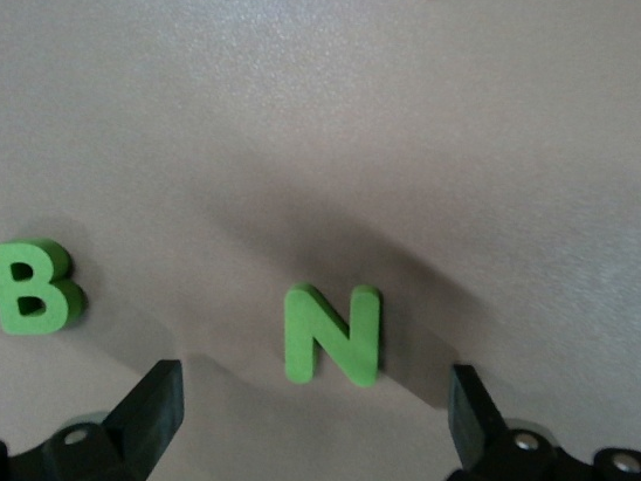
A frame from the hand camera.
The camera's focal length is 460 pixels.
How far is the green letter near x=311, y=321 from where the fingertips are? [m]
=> 0.036
